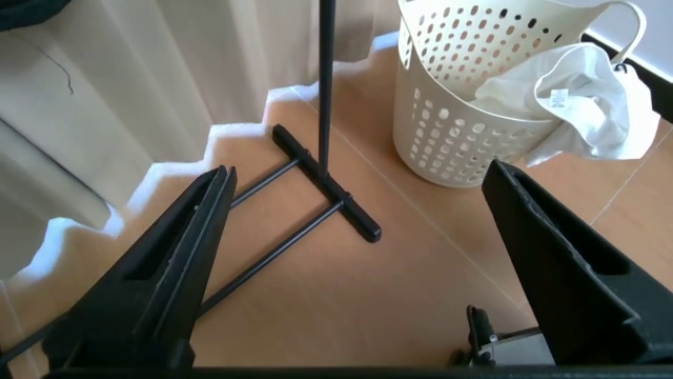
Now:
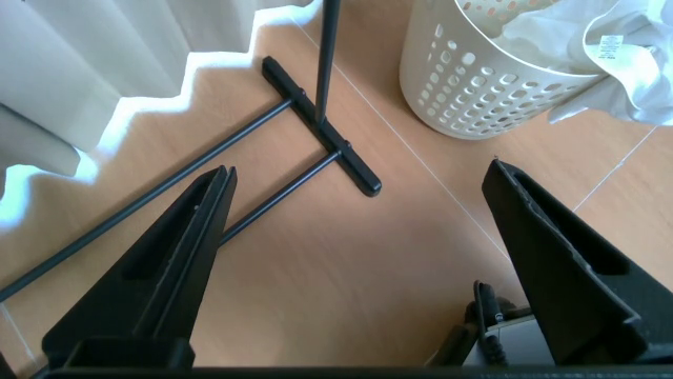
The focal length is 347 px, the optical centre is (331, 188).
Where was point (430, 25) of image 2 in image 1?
[410, 90]
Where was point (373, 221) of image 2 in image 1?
[376, 265]
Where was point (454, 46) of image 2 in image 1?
[431, 105]
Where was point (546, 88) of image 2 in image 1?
[513, 134]
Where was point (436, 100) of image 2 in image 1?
[425, 152]
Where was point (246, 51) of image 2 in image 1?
[260, 121]
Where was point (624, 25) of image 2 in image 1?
[571, 83]
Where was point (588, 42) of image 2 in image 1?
[542, 96]
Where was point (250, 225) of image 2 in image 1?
[261, 272]
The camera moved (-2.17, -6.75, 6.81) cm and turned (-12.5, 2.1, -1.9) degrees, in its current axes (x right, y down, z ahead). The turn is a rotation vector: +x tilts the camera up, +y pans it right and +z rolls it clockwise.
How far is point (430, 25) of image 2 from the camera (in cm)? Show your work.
Match in image 1: (410, 90)
Lens distortion: small
Corrected for the turn = (410, 90) rotated by (12.5, -2.1, 1.9) degrees = (408, 5)
Disparity in x = 408 − 430 = -22 px
Pixels from centre = 408 − 331 = 77 px
Depth = (focal length × move right − pixels from centre × move ahead) ÷ disparity = (347 × (-2.17) − 77 × 6.81) ÷ (-22) = (-752.99 − 524.37) ÷ (-22) = -1277.36 ÷ (-22) = 58.1 cm
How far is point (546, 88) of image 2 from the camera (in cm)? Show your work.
Match in image 1: (513, 134)
Lens distortion: small
Corrected for the turn = (513, 134) rotated by (12.5, -2.1, 1.9) degrees = (510, 61)
Disparity in x = 510 − 546 = -36 px
Pixels from centre = 510 − 331 = 179 px
Depth = (focal length × move right − pixels from centre × move ahead) ÷ disparity = (347 × (-2.17) − 179 × 6.81) ÷ (-36) = (-752.99 − 1218.99) ÷ (-36) = -1971.98 ÷ (-36) = 54.8 cm
